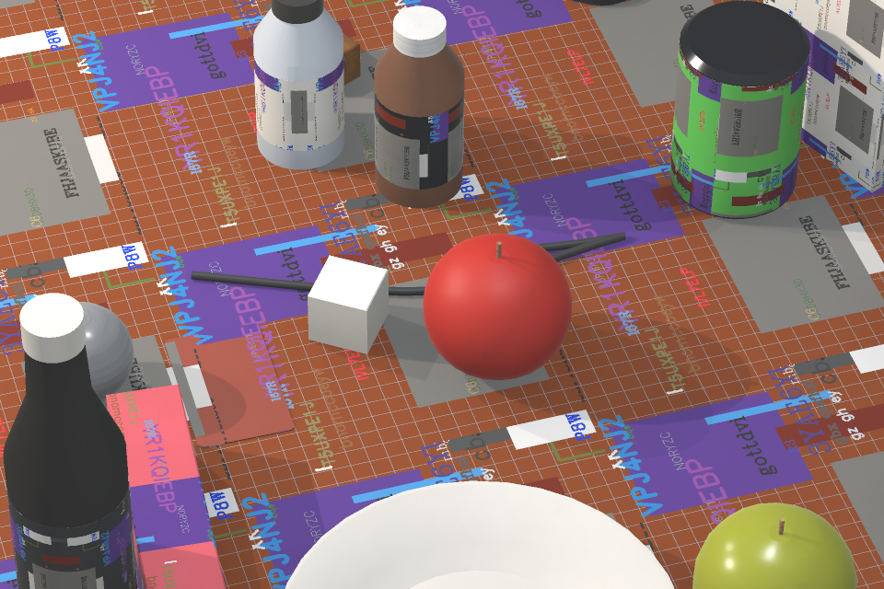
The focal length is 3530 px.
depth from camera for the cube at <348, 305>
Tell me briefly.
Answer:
Looks like 1.95 metres.
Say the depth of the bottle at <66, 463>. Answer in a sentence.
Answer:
The bottle at <66, 463> sits about 1.70 metres away.
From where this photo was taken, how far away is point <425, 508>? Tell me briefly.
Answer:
Maybe 1.86 metres.
